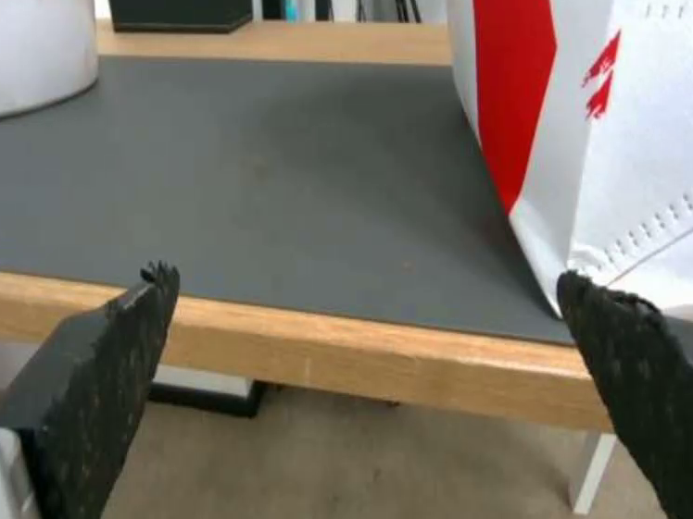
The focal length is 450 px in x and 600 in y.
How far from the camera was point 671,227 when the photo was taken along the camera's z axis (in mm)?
205

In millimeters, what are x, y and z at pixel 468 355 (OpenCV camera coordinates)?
(60, 36, 223)

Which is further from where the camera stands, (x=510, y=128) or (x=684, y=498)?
(x=510, y=128)

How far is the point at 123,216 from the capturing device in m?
0.301

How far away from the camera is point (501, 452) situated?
114.7 centimetres

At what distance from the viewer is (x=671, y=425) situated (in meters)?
0.089

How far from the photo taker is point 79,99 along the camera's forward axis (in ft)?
1.547

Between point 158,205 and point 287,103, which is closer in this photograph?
point 158,205

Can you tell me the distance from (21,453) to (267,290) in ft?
0.588

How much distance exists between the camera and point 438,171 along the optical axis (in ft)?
1.151

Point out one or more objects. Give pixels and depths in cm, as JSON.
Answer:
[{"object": "bag", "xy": [651, 117], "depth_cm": 19.0}]

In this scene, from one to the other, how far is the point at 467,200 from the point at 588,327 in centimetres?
21.1

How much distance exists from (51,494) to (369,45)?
0.637 m

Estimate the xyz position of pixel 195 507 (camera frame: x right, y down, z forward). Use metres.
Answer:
(-0.356, 0.438, 1.031)

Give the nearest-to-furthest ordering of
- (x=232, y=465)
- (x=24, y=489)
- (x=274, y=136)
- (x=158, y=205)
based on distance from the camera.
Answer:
(x=24, y=489)
(x=158, y=205)
(x=274, y=136)
(x=232, y=465)

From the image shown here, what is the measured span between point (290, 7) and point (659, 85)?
96.0 cm

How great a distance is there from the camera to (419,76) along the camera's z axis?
52.9 centimetres

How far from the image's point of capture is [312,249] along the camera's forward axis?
274mm
